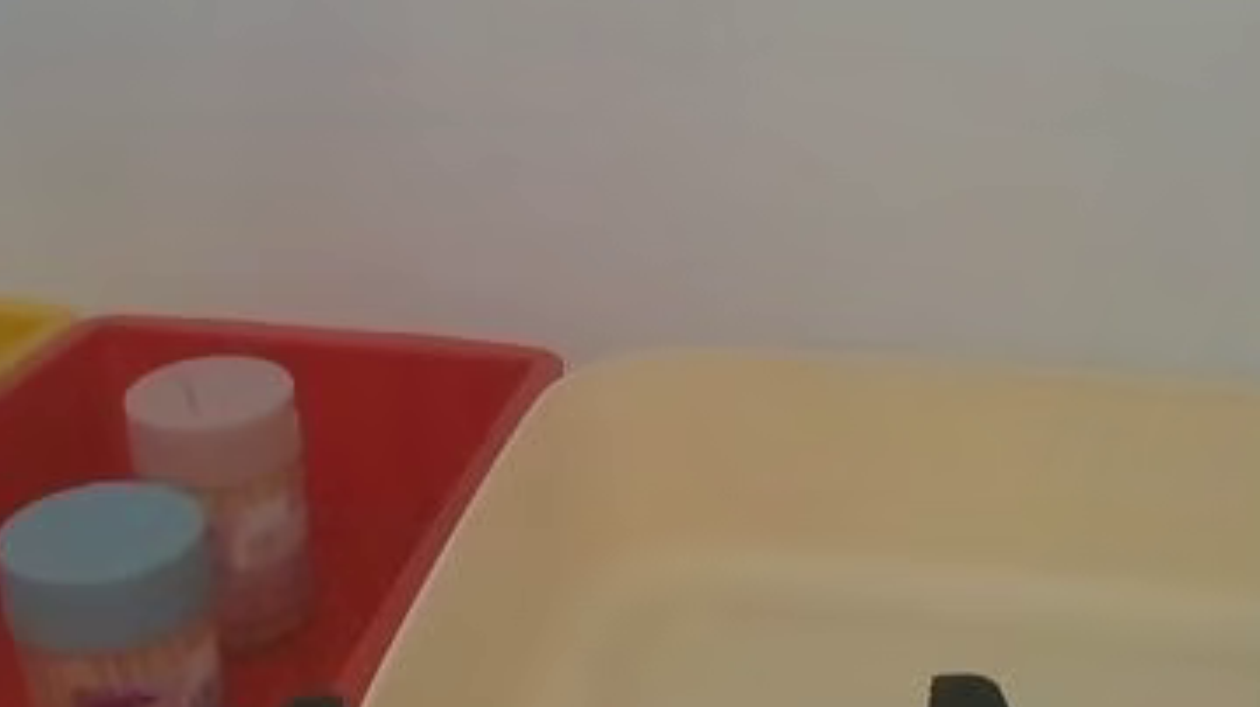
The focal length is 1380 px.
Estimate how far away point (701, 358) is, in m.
0.444
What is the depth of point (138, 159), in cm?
55.7
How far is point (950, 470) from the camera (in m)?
0.433
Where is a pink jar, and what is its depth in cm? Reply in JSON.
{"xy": [211, 418], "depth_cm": 38.7}
